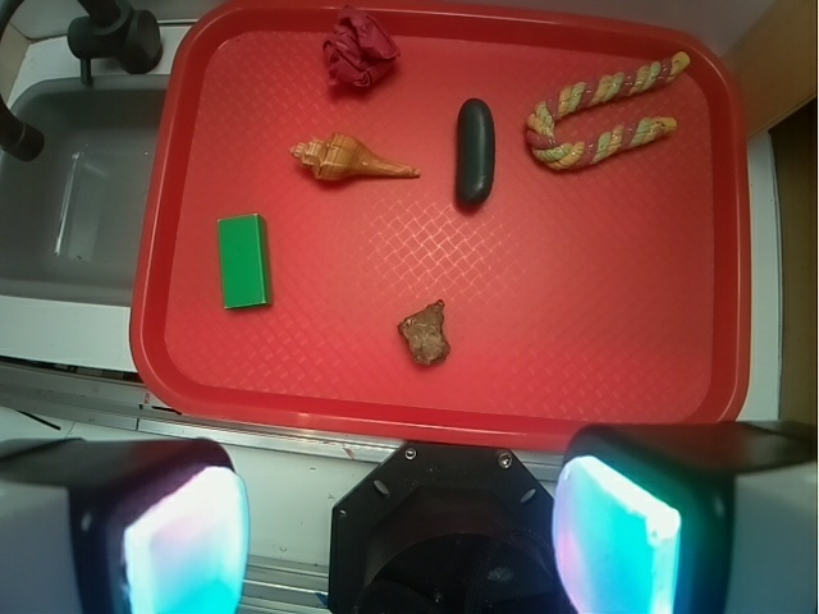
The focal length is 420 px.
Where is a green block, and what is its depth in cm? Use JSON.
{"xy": [242, 261], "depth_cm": 30.0}
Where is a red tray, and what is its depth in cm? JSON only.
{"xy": [728, 256], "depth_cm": 28.5}
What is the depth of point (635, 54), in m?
0.307
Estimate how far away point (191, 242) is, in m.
0.313
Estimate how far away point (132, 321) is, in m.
0.299
